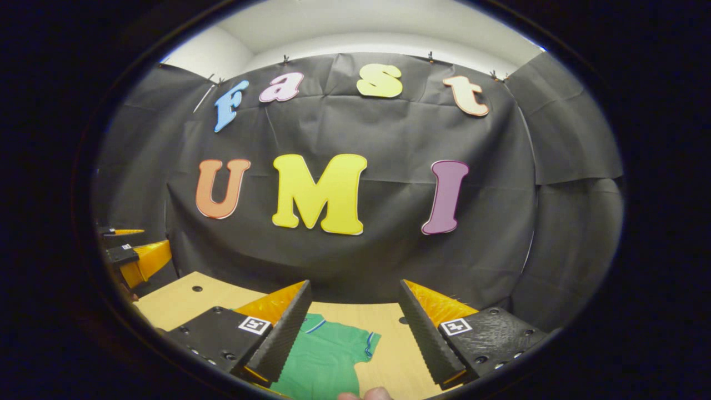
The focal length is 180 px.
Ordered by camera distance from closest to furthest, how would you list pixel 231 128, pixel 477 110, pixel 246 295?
pixel 246 295 → pixel 477 110 → pixel 231 128

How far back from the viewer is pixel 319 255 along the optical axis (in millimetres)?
629

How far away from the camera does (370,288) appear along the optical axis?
647 millimetres

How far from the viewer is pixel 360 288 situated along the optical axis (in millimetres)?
647

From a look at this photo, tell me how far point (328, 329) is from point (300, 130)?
845mm

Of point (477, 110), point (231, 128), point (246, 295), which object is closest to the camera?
point (246, 295)

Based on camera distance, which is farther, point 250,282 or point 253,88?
point 253,88

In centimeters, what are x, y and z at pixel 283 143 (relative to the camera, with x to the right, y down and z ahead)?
(-30.3, -28.6, 65.8)

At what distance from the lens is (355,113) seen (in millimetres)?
662

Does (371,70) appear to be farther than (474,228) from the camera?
Yes

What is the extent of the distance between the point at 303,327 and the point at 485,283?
2.304ft

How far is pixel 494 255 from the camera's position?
1.768ft

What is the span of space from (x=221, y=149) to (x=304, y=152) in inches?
18.31

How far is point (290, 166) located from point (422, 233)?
57.4 cm

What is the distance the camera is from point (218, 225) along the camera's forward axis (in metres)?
0.612

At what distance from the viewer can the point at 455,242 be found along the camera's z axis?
608 millimetres

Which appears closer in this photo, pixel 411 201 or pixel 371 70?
pixel 411 201

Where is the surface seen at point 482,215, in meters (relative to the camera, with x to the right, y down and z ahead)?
(0.502, 0.049, 0.579)

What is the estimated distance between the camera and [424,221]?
61.3 cm

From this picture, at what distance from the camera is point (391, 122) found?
0.651m

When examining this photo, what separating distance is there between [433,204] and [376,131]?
38.2 cm

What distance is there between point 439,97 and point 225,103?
122.8 cm

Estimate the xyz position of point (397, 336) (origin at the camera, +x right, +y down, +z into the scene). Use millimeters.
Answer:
(133, 481, 408)
